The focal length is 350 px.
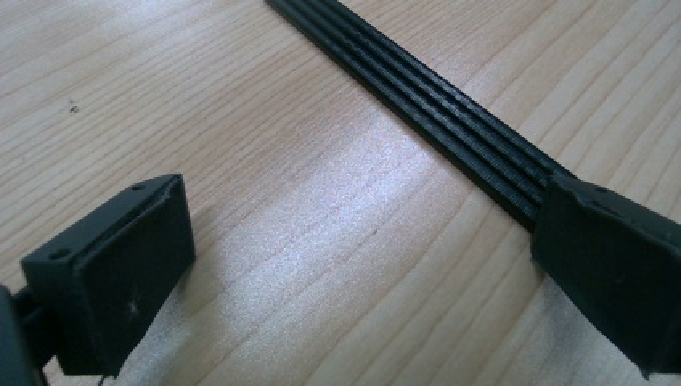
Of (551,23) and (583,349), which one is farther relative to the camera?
(551,23)

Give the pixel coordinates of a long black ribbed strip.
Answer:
(418, 103)

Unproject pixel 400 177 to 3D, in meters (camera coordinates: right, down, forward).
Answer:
(0.018, -0.005, 0.103)

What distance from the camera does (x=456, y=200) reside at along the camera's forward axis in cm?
10.1

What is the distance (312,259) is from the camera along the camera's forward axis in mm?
93

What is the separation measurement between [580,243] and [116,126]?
0.128 m

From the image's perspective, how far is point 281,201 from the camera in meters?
0.100

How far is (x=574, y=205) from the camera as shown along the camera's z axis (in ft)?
0.230

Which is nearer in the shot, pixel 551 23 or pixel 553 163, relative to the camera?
pixel 553 163

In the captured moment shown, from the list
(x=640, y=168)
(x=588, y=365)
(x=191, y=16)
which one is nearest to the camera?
(x=588, y=365)

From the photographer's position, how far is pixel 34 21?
4.92 inches

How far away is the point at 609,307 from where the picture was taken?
0.207 ft

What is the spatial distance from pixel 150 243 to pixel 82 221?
0.012 meters

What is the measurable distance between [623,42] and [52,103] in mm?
199

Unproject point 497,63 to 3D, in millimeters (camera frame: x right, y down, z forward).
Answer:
(55, -45, 121)

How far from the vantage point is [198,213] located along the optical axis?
3.86 inches

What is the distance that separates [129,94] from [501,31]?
0.132m

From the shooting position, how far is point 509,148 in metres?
0.104
